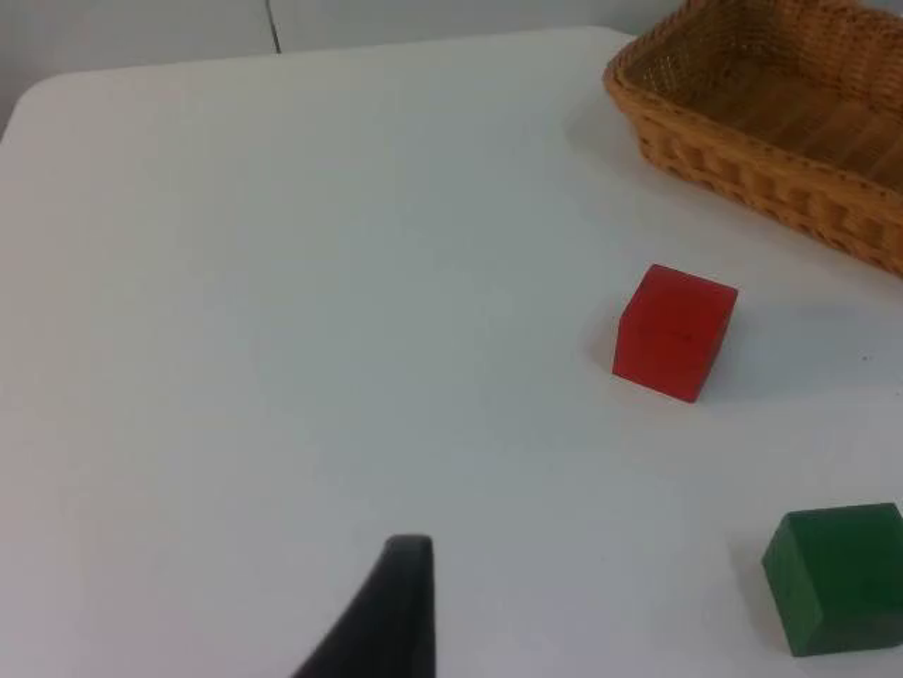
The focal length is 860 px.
If the camera rolled a half turn around its lens axis, which side of the image would the red cube at pixel 675,318 be on, right or left?
Answer: left
Told to pick the object farther left in the photo, which should the robot choose: the red cube at pixel 675,318 or the green cube at pixel 833,561?
Answer: the red cube
